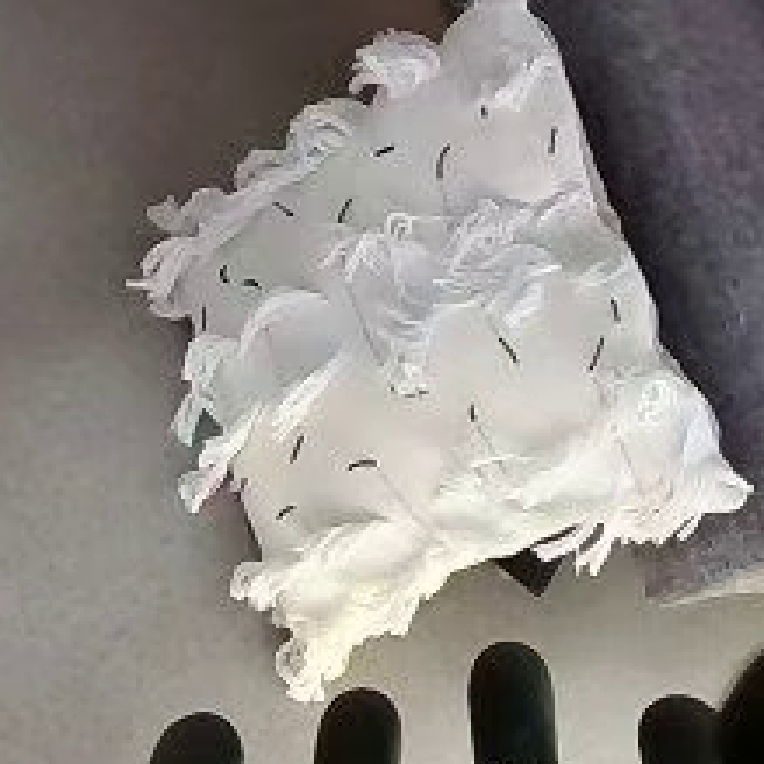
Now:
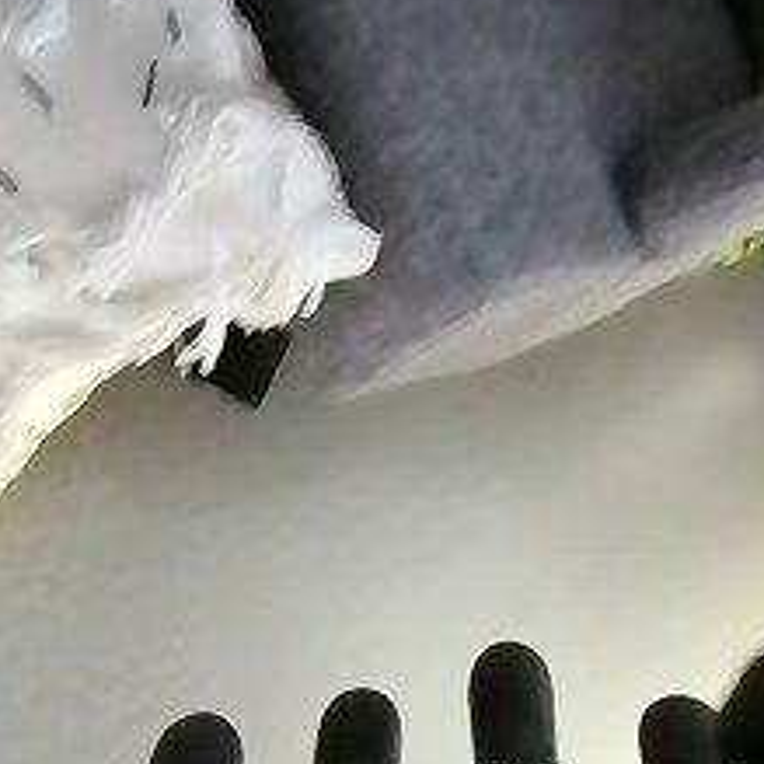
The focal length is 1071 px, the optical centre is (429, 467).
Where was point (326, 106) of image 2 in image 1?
[703, 373]
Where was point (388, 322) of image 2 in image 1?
[730, 550]
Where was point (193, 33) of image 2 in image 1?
[630, 317]
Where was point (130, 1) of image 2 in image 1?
[588, 291]
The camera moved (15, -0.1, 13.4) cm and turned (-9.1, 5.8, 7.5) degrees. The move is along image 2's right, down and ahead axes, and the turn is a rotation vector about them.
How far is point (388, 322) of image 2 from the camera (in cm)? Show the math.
Same point in image 1: (730, 550)
Lens distortion: small
Corrected for the turn = (730, 550) rotated by (9.1, -5.8, -7.5) degrees = (614, 348)
Parallax in x = 614 - 388 = 226 px
Pixels from centre = 614 - 429 = 185 px
Depth = (focal length * move right - pixels from centre * move ahead) / parallax = (1071 * 15 - 185 * 13.4) / 226 = (16065 - 2479) / 226 = 13586 / 226 = 60.1 cm
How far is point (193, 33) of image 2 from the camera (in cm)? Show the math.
Same point in image 1: (630, 317)
Lens distortion: small
Corrected for the turn = (630, 317) rotated by (9.1, -5.8, -7.5) degrees = (492, 123)
Parallax in x = 492 - 193 = 299 px
Pixels from centre = 492 - 429 = 63 px
Depth = (focal length * move right - pixels from centre * move ahead) / parallax = (1071 * 15 - 63 * 13.4) / 299 = (16065 - 844.2) / 299 = 15220.8 / 299 = 50.9 cm
